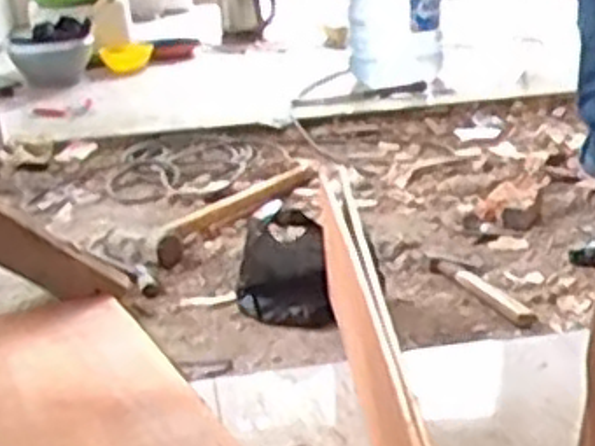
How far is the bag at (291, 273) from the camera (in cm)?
139.6
